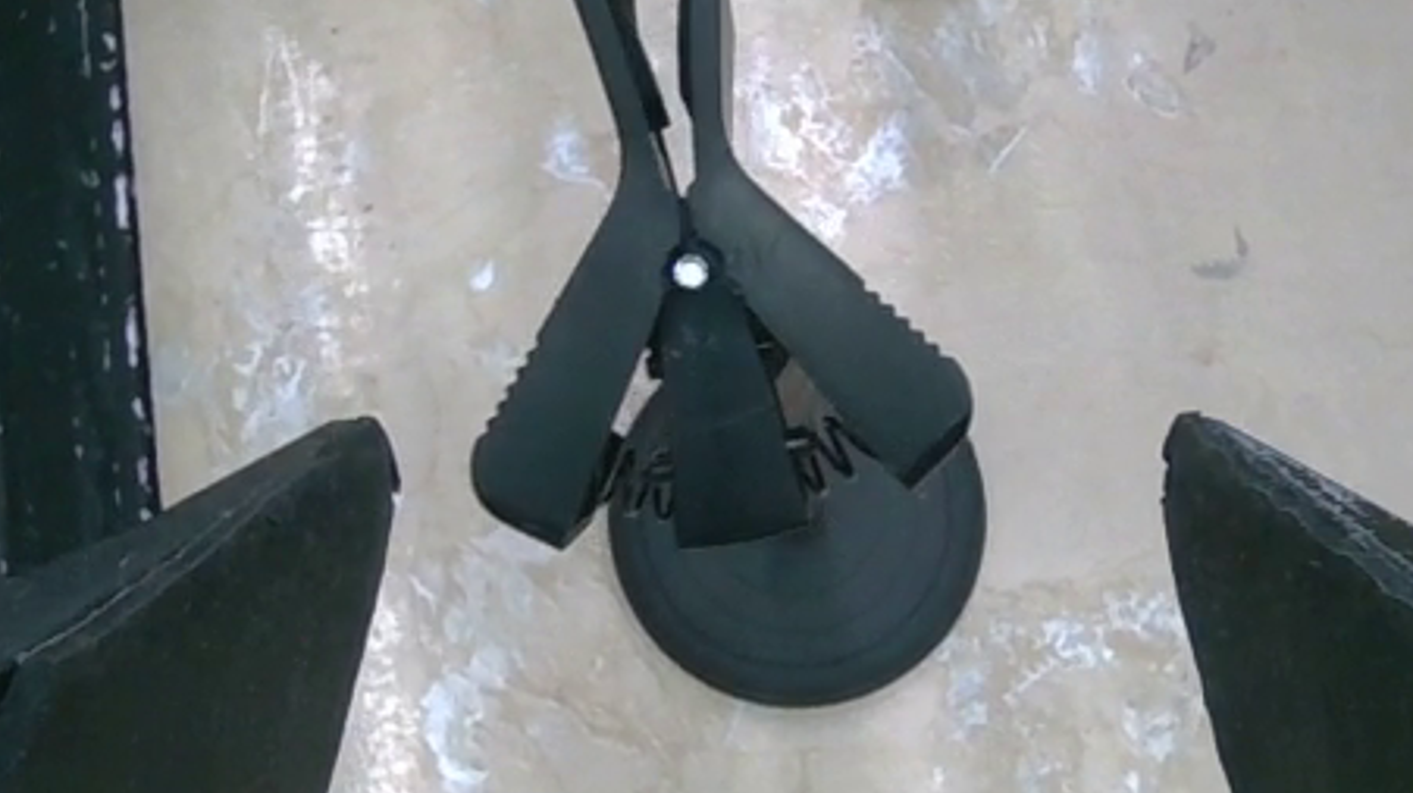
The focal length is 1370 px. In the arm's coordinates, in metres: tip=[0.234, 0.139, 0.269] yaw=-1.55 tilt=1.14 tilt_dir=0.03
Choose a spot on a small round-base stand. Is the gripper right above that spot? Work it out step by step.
Small round-base stand: at (800, 619)
Spot straight below the gripper: (766, 525)
Error right in the image ≈ 0.000 m
Error up in the image ≈ 0.013 m (measured in the arm's xy plane; from this camera angle, the point appears below the landing spot)
Image right, in the arm's axes = (cos(yaw), sin(yaw)) = (cos(-1.55), sin(-1.55)) = (0.021, -1.000)
Image up, in the arm's axes = (-sin(yaw), cos(yaw)) = (1.000, 0.021)
Move = error right · image right + error up · image up = 0.000 · (0.021, -1.000) + 0.013 · (1.000, 0.021) = (0.013, 0.000) m
Target = tip + move = (0.234, 0.139) + (0.013, 0.000) = (0.247, 0.139) m
Length of the move = √(0.013² + 0.000²) = 0.013 m
Lined up (within 0.02 m)? 0.013 < 0.02, so yes
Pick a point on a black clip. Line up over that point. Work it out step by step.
Black clip: at (706, 289)
Spot straight below the gripper: (766, 525)
Error right in the image ≈ -0.006 m
Error up in the image ≈ 0.021 m
Image right, in the arm's axes = (cos(yaw), sin(yaw)) = (cos(-1.55), sin(-1.55)) = (0.021, -1.000)
Image up, in the arm's axes = (-sin(yaw), cos(yaw)) = (1.000, 0.021)
Move = error right · image right + error up · image up = -0.006 · (0.021, -1.000) + 0.021 · (1.000, 0.021) = (0.021, 0.006) m
Target = tip + move = (0.234, 0.139) + (0.021, 0.006) = (0.255, 0.145) m
Length of the move = √(0.021² + 0.006²) = 0.022 m
Lined up already (within 0.02 m)? 0.022 ≥ 0.02, so no
